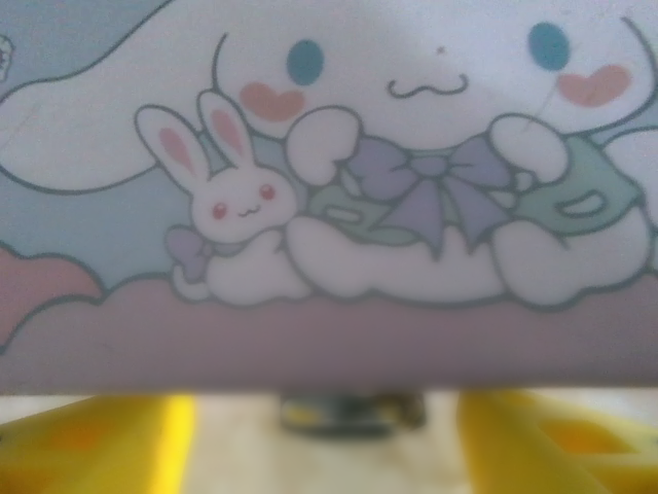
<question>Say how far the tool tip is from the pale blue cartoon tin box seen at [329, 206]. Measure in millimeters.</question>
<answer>59</answer>
